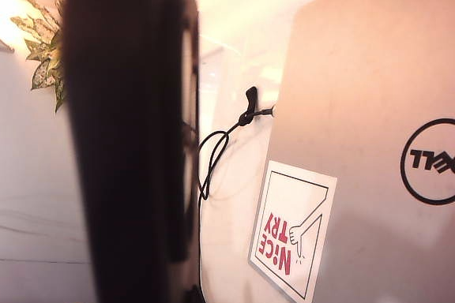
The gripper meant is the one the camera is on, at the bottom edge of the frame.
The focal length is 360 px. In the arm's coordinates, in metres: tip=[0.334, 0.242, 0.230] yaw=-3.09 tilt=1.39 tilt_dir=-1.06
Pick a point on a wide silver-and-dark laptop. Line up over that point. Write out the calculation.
Wide silver-and-dark laptop: pixel (369, 91)
Spot straight below the gripper: right of the image
Gap right in the image: about -0.017 m
Gap up in the image: about 0.128 m
Image right, in the arm's axes = (cos(yaw), sin(yaw)) = (cos(-3.09), sin(-3.09)) = (-0.999, -0.052)
Image up, in the arm's axes = (-sin(yaw), cos(yaw)) = (0.052, -0.999)
Move = gap right * image right + gap up * image up = -0.017 * (-0.999, -0.052) + 0.128 * (0.052, -0.999) = (0.024, -0.127) m
New position = tip + move = (0.334, 0.242) + (0.024, -0.127) = (0.358, 0.115) m
Distance to move = sqrt(0.024^2 + (-0.127)^2) = 0.129 m
Lined up before moving (within 0.02 m)? 0.129 >= 0.02, so no
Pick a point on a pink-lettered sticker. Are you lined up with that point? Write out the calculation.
Pink-lettered sticker: pixel (290, 231)
Spot straight below the gripper: right of the image
Gap right in the image: about -0.117 m
Gap up in the image: about 0.075 m
Image right, in the arm's axes = (cos(yaw), sin(yaw)) = (cos(-3.09), sin(-3.09)) = (-0.999, -0.052)
Image up, in the arm's axes = (-sin(yaw), cos(yaw)) = (0.052, -0.999)
Move = gap right * image right + gap up * image up = -0.117 * (-0.999, -0.052) + 0.075 * (0.052, -0.999) = (0.121, -0.069) m
New position = tip + move = (0.334, 0.242) + (0.121, -0.069) = (0.455, 0.173) m
Distance to move = sqrt(0.121^2 + (-0.069)^2) = 0.139 m
Lined up (within 0.02 m)? 0.139 >= 0.02, so no
